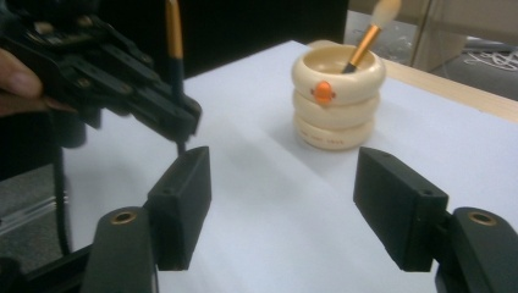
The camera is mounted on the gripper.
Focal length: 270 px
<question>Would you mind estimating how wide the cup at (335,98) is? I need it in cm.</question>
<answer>9.6 centimeters</answer>
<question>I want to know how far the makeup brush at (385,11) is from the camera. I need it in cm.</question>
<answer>27.7 centimeters</answer>
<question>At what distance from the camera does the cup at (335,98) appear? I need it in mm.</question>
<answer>268 millimeters</answer>
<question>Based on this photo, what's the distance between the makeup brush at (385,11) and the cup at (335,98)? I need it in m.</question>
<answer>0.109 meters</answer>
